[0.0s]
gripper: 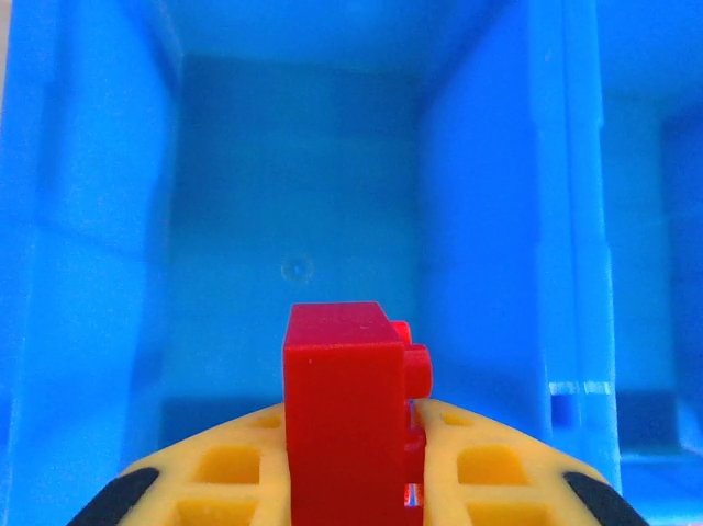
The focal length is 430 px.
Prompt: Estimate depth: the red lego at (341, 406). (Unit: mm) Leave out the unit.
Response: 67

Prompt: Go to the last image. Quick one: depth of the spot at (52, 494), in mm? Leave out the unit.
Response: 114

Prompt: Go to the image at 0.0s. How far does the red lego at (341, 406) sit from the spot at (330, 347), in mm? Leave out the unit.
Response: 10

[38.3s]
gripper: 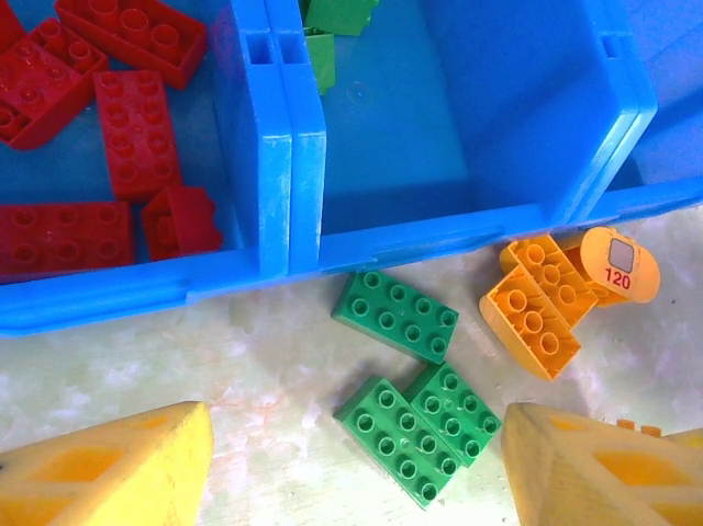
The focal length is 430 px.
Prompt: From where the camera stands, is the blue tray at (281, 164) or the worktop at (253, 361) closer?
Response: blue tray

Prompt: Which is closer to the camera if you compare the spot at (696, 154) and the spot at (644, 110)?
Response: spot at (644, 110)

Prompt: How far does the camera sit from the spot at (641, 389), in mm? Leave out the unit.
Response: 294

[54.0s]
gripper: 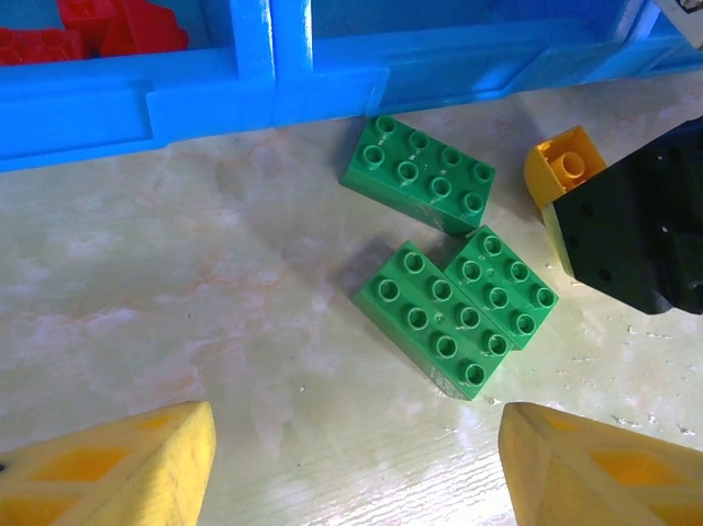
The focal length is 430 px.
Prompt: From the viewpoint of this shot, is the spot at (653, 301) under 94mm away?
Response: no

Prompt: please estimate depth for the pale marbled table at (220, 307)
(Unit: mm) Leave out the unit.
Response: 176

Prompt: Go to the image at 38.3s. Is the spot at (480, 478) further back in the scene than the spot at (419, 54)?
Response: no

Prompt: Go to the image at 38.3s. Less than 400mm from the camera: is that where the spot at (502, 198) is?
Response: yes

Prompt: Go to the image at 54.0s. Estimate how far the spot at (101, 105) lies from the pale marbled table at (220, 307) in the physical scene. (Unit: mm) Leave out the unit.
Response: 83

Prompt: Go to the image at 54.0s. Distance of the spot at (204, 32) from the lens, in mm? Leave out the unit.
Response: 198

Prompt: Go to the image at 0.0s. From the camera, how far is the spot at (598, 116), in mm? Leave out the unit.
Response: 129

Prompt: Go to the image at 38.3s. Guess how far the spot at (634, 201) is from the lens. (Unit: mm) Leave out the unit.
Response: 251

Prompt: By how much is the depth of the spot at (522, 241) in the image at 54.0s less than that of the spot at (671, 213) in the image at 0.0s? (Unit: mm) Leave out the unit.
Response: 34

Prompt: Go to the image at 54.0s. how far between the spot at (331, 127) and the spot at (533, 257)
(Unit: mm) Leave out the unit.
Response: 119

